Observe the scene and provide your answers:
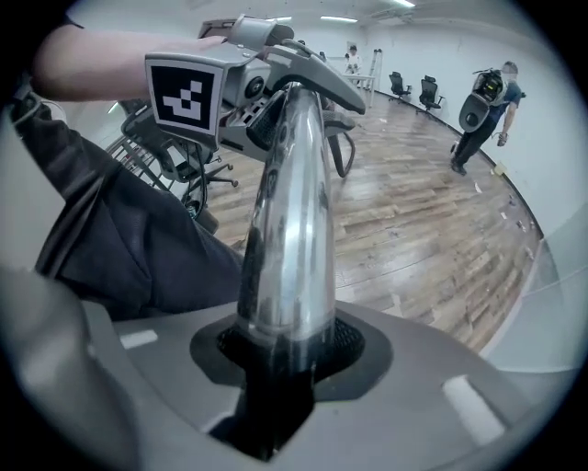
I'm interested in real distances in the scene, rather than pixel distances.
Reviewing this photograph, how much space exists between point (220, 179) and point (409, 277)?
1763 mm

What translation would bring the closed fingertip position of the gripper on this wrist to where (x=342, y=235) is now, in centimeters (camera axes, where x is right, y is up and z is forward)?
(33.4, 2.3, 81.1)

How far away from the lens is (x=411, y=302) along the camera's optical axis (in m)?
0.62

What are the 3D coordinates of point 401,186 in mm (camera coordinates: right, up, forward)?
(1000, 410, 1074)

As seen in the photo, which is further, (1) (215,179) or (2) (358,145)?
(2) (358,145)

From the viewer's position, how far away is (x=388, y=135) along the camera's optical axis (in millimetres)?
1612

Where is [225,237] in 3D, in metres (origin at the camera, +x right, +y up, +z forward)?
(-0.537, -0.057, 1.033)

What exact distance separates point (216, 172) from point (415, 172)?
2252 mm

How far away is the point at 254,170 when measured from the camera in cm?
144.5

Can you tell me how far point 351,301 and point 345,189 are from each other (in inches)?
34.33

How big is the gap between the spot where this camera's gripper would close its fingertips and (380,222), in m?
1.04

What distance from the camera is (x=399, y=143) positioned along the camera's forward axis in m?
1.47

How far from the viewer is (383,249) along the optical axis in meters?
0.82

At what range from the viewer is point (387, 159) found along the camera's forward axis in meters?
1.30

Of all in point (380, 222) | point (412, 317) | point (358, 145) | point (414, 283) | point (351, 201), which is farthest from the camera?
point (358, 145)

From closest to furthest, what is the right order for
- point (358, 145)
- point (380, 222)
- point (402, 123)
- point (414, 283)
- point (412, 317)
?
point (412, 317), point (414, 283), point (380, 222), point (358, 145), point (402, 123)

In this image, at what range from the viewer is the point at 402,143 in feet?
4.82

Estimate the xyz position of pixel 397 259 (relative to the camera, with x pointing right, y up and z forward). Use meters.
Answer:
(0.664, -0.188, 0.769)

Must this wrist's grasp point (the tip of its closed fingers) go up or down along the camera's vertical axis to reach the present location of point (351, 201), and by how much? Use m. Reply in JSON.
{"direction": "up", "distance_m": 0.289}

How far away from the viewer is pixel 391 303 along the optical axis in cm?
64.9

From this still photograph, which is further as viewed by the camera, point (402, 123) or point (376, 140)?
point (402, 123)

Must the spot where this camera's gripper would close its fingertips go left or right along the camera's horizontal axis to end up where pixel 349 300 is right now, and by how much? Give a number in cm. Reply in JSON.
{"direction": "right", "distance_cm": 31.7}

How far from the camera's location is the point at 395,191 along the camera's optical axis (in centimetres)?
105.1

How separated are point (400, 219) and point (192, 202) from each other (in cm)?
163.5

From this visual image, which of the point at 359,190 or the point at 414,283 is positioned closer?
the point at 414,283

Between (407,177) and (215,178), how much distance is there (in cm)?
195.9

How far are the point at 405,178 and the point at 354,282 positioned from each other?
3.887ft
